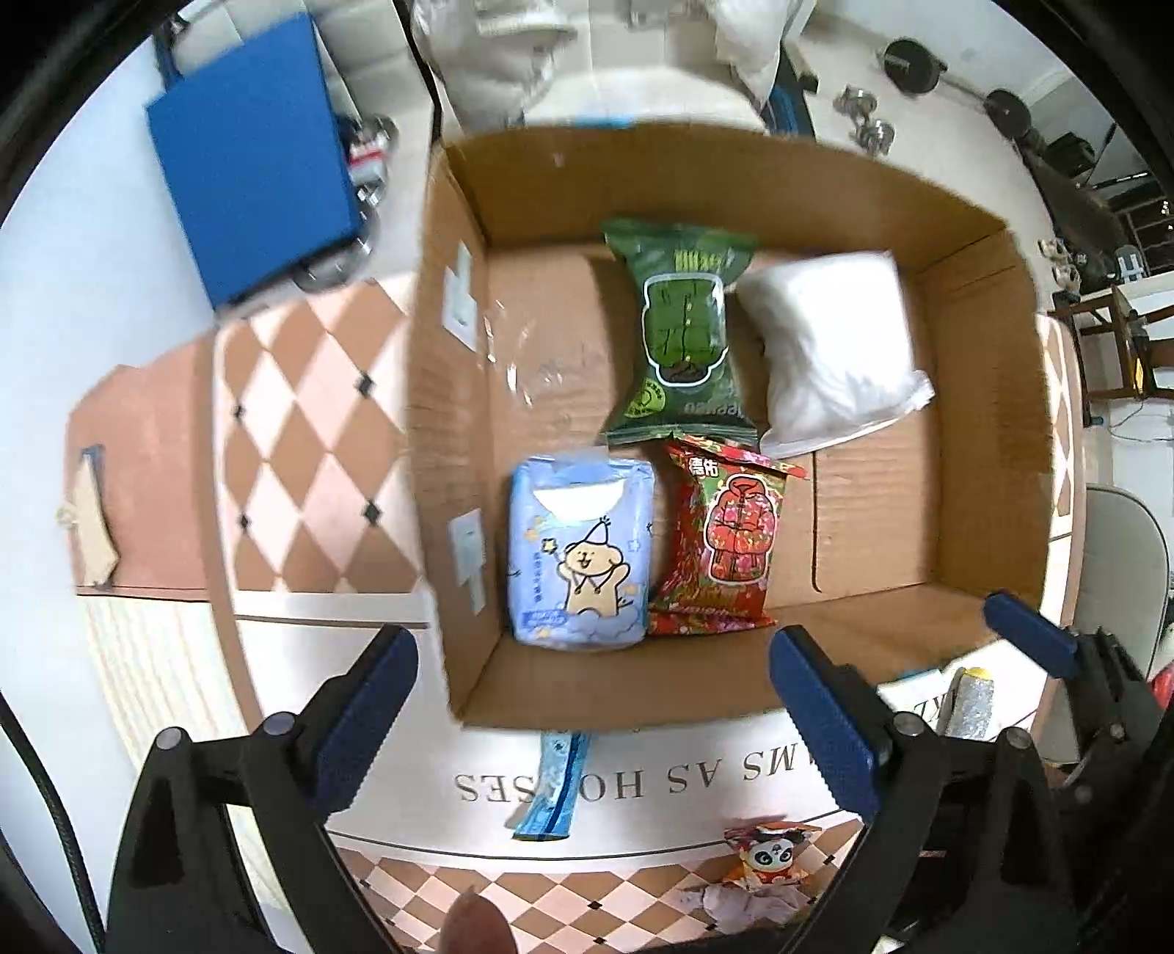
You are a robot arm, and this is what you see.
Query: Does the blue pack @ [580, 514] appear to the left or to the right of the cardboard box @ [915, 518] in the frame?
Result: left
Query: Which direction on screen, down or up, brings the green pack @ [682, 269] to the cardboard box @ [915, 518]?
Result: down
Query: Express, in the camera's frame, the shift needed to bring the green pack @ [682, 269] to the location of the blue pack @ [580, 514]: left/right, up/down, forward/back. Roughly is fine.
Result: 0.05m left, 0.13m down and 0.01m forward
Query: What horizontal direction, left or right, takes the white bag @ [829, 319] to the blue pack @ [580, 514] in this picture?
Result: left
Query: To reach the white bag @ [829, 319], which vertical direction in the picture must the blue pack @ [580, 514] travel?
Result: up
Query: Is the width of the blue pack @ [580, 514] smaller than 0.1m?
Result: yes
